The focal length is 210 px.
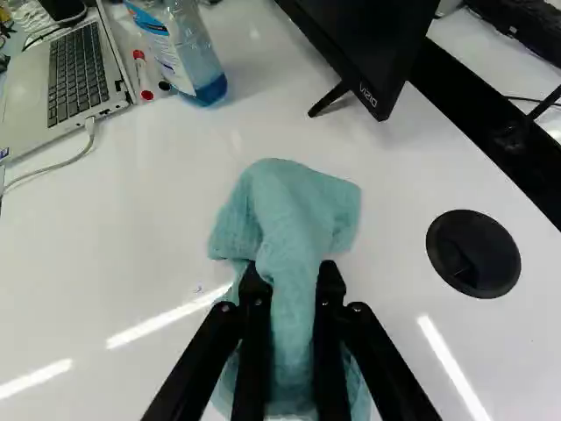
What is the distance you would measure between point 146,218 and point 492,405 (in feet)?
1.243

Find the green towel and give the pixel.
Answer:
(285, 216)

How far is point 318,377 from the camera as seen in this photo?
0.089 meters

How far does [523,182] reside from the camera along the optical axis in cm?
24.7

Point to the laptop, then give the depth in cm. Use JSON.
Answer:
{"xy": [75, 75], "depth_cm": 34.8}

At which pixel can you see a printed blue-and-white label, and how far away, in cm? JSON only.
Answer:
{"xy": [165, 48], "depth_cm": 23.8}

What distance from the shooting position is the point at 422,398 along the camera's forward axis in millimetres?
80

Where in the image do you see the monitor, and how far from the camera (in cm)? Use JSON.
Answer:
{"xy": [359, 44], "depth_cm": 20.5}

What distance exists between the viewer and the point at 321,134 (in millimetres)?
275

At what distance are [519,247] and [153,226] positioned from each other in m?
0.394

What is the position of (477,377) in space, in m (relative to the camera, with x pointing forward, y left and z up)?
(0.170, -0.159, -0.133)

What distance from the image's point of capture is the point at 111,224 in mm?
249

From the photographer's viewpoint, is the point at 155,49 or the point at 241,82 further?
the point at 241,82

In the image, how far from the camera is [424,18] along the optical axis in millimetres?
143

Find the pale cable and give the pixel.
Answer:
[67,160]

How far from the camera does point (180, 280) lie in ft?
0.719

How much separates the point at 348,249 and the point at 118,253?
0.255 meters

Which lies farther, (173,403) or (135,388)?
(135,388)

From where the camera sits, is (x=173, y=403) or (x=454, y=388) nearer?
(x=173, y=403)

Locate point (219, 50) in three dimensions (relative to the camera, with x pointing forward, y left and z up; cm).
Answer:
(35.8, 12.0, 29.2)

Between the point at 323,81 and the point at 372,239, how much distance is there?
24.8 centimetres

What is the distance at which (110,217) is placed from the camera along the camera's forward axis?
252 mm
